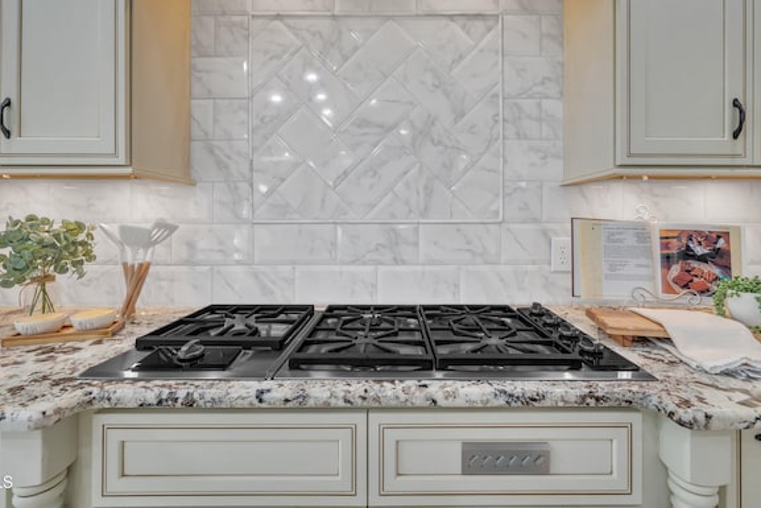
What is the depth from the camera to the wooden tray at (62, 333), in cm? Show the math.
Opposite edges: (1, 338), (121, 329)
Real span across the view ~ 34.6 cm
Span in the image = sqrt((121 - 1)**2 + (338 - 329)**2) = 120 px
Focal length ~ 410 px
Distance = focal length * real span / span in the image = 410 * 34.6 / 120 = 118.2 cm
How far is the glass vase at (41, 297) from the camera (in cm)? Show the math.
Opposite edges: (40, 275), (40, 313)
Real span across the view ~ 11.9 cm
Span in the image = 313 - 275 = 38 px
Distance = focal length * real span / span in the image = 410 * 11.9 / 38 = 128.4 cm
